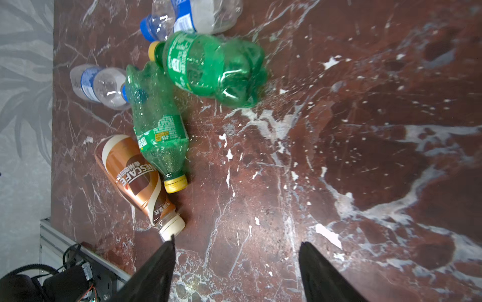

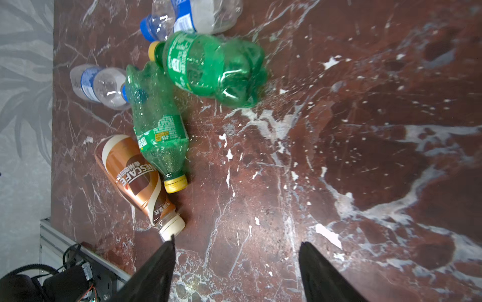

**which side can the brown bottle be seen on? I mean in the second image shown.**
left

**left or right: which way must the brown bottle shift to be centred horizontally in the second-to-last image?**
right

